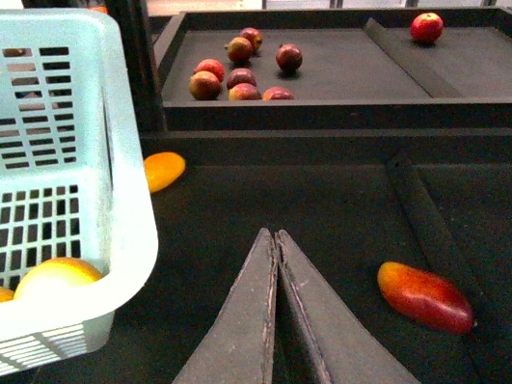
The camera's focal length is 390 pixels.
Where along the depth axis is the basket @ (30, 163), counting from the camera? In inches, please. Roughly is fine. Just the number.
17
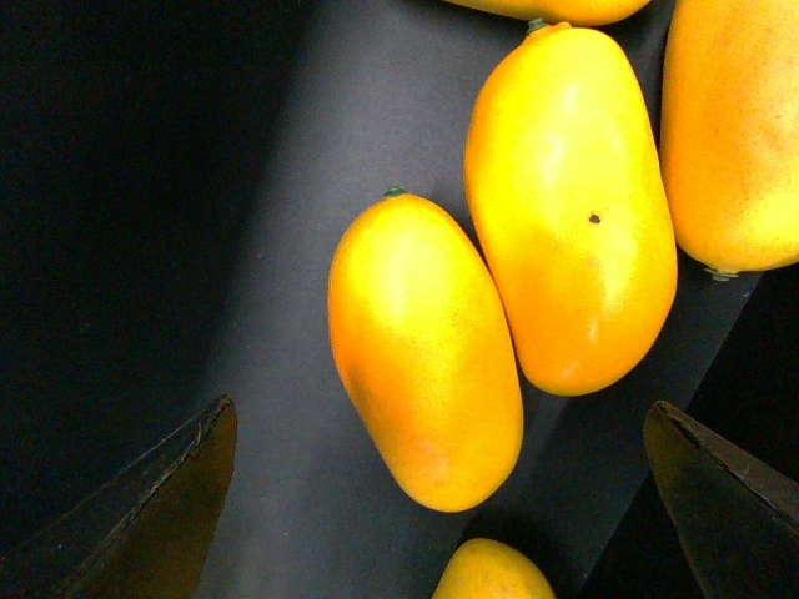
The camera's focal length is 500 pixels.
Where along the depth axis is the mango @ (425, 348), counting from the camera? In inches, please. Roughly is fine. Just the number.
6
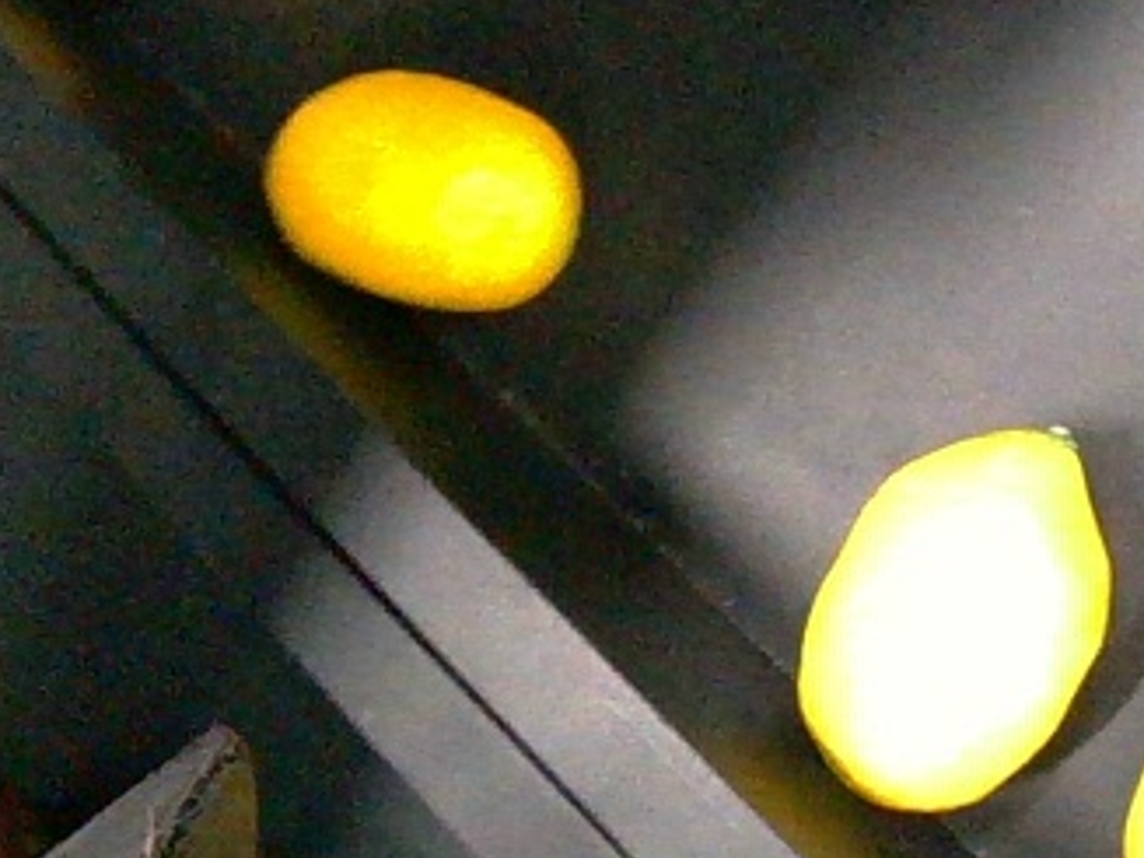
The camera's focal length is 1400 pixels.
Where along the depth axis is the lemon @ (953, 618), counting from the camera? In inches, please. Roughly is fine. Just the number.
10
